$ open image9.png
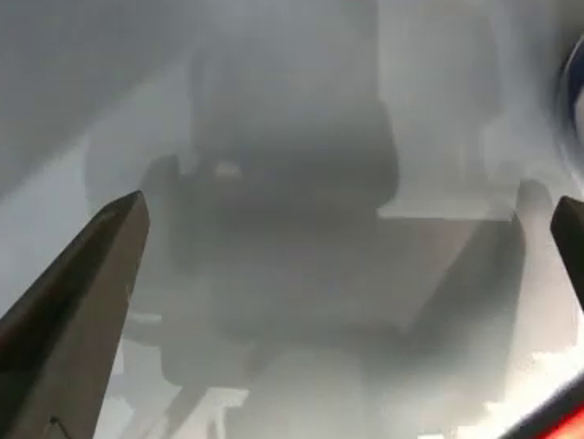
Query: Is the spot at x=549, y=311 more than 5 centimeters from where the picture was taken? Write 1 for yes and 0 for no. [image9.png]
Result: 1
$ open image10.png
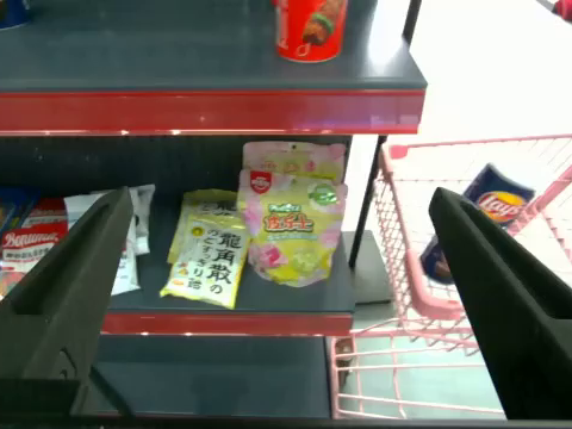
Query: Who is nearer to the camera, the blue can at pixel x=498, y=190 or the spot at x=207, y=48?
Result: spot at x=207, y=48
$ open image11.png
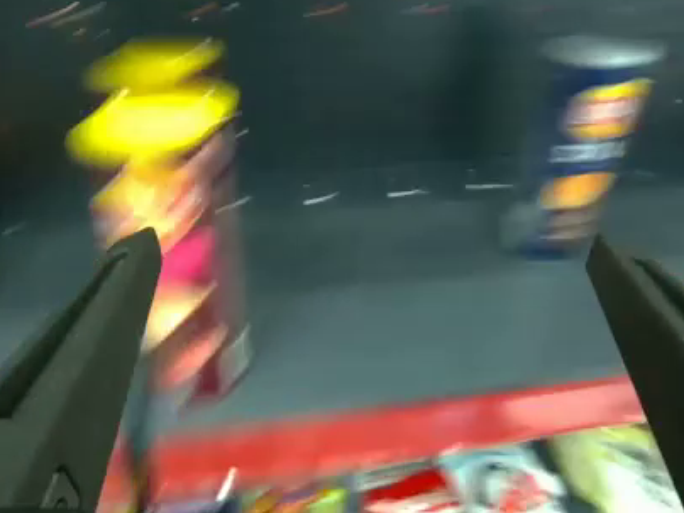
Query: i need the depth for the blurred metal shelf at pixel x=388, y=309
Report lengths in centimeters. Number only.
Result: 49.0
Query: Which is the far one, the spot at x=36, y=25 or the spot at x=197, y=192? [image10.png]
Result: spot at x=197, y=192
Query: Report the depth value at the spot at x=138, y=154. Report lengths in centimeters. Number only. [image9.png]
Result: 15.0
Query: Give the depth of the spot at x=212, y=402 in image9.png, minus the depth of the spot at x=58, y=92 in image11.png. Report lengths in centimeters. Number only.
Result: -37.9
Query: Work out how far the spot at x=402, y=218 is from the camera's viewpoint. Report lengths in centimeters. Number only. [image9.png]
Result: 13.9
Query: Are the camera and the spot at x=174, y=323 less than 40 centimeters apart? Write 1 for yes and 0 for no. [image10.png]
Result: 0
